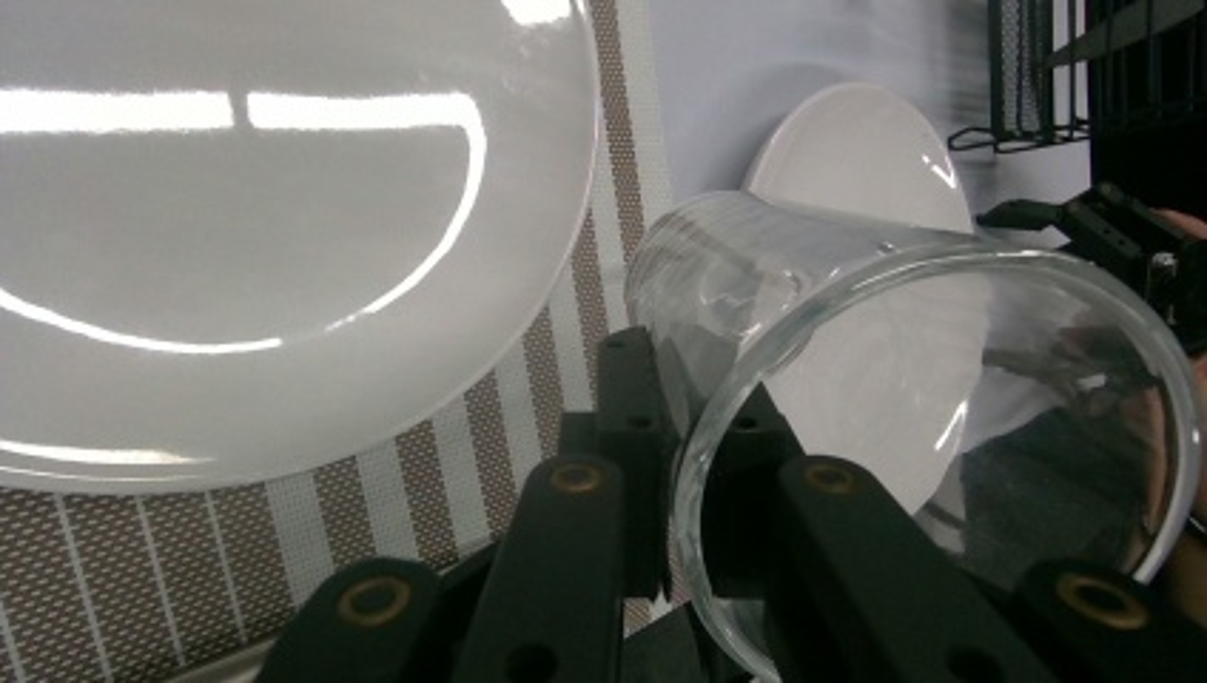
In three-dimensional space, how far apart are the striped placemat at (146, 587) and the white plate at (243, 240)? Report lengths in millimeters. Around 84 mm.
